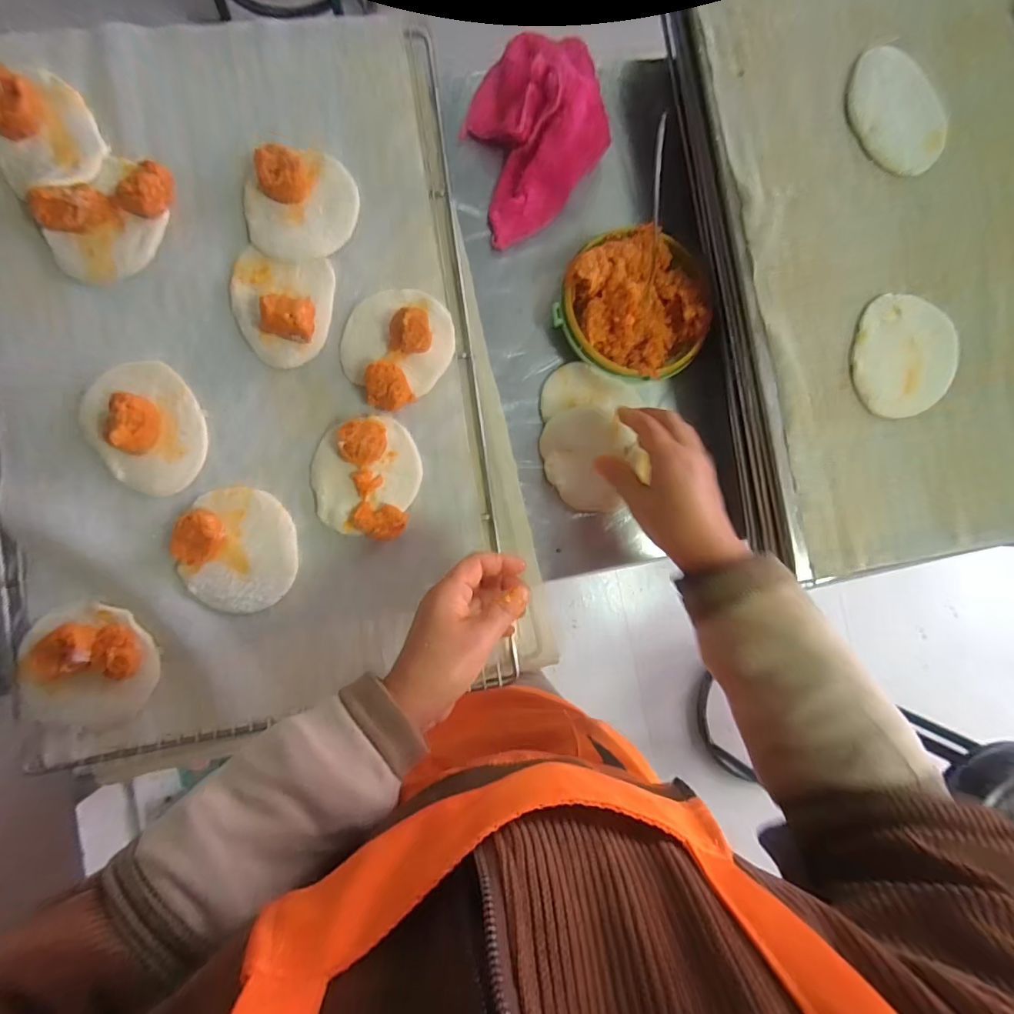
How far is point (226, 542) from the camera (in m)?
0.37
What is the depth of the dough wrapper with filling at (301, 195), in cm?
40.2
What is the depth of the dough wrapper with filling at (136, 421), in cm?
37.7
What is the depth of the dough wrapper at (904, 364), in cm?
40.8
